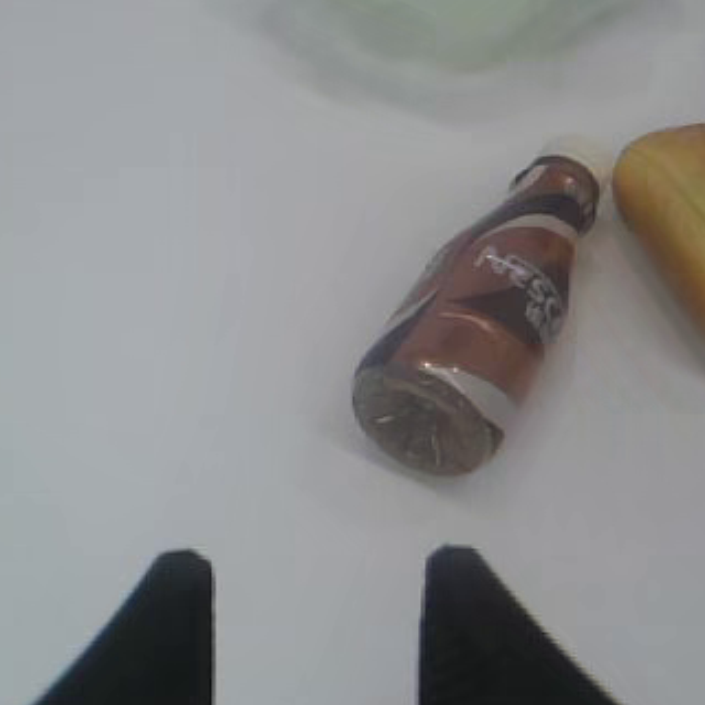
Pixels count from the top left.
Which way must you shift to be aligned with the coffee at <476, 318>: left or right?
right
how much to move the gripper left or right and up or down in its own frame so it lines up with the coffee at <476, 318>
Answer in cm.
right: 6.0 cm, down: 5.6 cm
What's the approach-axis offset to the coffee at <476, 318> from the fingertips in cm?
roughly 25.9 cm
